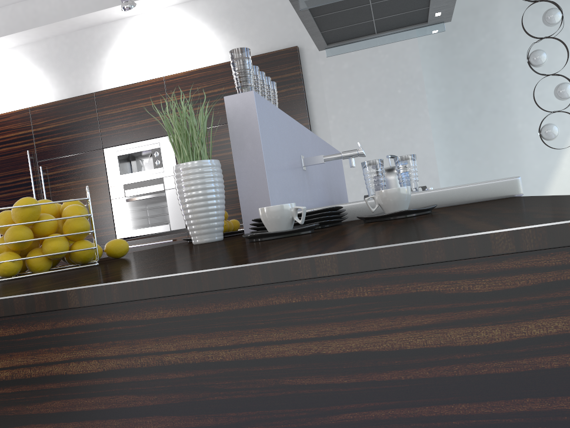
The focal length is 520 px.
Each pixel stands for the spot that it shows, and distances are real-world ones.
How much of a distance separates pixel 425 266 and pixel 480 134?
545 cm

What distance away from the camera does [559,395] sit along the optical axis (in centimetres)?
44

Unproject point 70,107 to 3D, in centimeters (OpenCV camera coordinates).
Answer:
(-228, -113, 554)

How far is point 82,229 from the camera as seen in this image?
107 cm

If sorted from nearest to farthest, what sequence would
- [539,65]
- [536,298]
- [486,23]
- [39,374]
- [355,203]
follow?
[536,298] → [39,374] → [355,203] → [539,65] → [486,23]

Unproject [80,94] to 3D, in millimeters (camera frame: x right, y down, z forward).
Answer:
(-2181, -1276, 5580)

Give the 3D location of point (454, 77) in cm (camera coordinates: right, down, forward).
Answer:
(180, -145, 553)

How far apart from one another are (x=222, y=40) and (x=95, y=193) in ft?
6.79

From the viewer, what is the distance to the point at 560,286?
17.4 inches

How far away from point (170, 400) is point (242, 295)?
132 millimetres

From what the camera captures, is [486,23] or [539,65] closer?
[539,65]

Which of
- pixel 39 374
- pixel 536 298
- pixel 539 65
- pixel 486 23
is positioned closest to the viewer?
pixel 536 298

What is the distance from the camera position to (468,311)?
459 millimetres

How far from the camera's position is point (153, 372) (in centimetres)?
53

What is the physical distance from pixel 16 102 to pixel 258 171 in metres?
5.16

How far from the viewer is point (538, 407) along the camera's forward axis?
0.45 meters

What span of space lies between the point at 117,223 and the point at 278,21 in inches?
103

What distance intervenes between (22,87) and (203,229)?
16.9 feet

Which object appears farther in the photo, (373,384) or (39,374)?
(39,374)

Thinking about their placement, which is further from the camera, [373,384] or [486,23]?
[486,23]

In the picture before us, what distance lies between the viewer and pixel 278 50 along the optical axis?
16.4 feet

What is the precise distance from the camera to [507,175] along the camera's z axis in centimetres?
543

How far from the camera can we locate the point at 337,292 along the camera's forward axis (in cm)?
48
